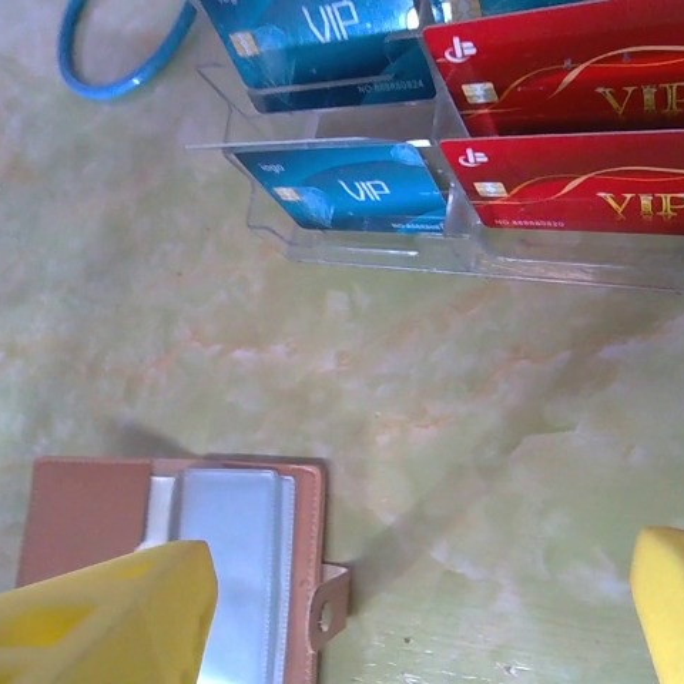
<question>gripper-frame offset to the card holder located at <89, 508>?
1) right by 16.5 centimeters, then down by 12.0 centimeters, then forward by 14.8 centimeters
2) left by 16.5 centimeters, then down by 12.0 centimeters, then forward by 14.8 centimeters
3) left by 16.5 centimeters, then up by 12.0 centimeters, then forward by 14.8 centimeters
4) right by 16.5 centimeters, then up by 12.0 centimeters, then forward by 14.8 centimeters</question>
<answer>2</answer>
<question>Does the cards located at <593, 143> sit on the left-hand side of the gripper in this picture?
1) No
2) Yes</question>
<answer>1</answer>
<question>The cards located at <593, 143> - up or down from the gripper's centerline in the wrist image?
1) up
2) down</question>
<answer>1</answer>
